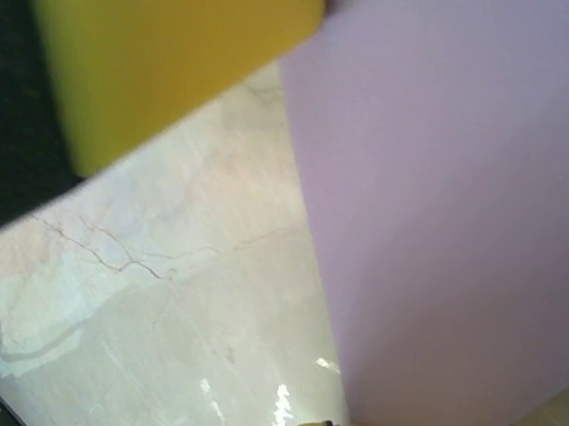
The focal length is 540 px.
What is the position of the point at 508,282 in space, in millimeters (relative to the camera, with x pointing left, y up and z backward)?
(-27, -8, -62)

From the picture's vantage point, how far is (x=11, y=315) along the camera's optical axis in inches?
9.41

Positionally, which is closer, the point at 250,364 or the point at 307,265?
the point at 307,265

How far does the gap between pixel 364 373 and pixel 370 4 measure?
0.181 feet

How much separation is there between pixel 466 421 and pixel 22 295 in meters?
0.19

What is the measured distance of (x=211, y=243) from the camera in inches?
4.19

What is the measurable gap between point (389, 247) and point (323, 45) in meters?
0.03

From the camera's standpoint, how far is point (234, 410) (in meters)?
0.12

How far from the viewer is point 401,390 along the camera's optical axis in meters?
0.08

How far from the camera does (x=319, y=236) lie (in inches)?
3.28

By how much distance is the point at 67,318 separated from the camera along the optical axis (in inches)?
7.30

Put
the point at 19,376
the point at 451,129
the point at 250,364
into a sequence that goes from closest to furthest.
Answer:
the point at 451,129 < the point at 250,364 < the point at 19,376

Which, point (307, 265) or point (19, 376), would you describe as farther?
point (19, 376)

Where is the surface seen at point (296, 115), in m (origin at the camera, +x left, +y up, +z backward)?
(-0.002, 0.014, -0.079)

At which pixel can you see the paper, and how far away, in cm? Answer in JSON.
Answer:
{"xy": [539, 171], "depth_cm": 5.5}

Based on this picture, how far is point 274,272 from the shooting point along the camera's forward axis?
0.309 feet

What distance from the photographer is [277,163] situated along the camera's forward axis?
8.5cm

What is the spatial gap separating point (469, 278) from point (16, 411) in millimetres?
323
